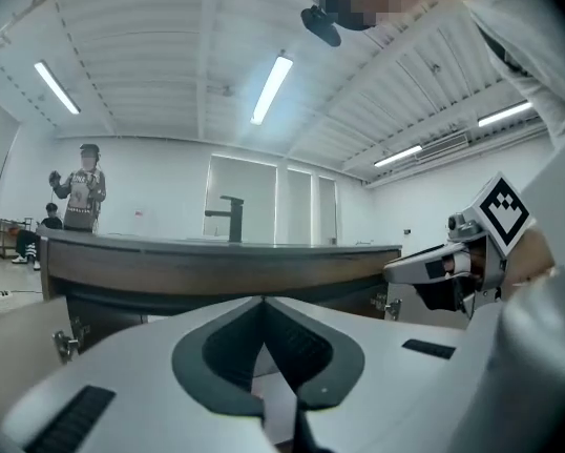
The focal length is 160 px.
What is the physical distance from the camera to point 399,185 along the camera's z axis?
402.5cm

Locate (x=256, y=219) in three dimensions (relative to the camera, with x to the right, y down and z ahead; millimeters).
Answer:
(-563, -160, 3430)

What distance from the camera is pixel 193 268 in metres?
0.188

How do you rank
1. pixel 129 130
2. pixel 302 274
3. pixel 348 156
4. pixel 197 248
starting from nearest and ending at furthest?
pixel 197 248
pixel 302 274
pixel 129 130
pixel 348 156

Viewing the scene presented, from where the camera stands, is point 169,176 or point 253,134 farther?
point 253,134

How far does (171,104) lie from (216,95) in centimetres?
83.6

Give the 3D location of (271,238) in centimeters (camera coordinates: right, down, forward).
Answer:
(-24.8, 26.4, 358.3)

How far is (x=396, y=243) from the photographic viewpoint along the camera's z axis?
4.207m

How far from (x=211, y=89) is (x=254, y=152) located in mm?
1788

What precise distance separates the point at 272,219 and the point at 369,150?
9.334 ft

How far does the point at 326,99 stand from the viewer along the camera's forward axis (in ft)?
6.713

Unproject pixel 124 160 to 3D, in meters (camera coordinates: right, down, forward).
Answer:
(-3.061, -1.276, 2.071)

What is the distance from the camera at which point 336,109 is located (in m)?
2.064

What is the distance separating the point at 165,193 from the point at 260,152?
2.303 m

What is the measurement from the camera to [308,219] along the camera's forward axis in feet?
13.252

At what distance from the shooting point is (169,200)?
2545 mm

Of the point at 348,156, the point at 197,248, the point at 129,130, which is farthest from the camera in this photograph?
the point at 348,156

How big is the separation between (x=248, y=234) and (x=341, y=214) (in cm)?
272.1

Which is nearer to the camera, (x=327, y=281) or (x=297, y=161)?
(x=327, y=281)

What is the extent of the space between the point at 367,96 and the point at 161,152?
12.586 feet

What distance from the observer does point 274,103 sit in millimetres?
2139

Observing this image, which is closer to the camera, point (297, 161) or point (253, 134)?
point (253, 134)

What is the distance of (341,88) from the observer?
1.811m
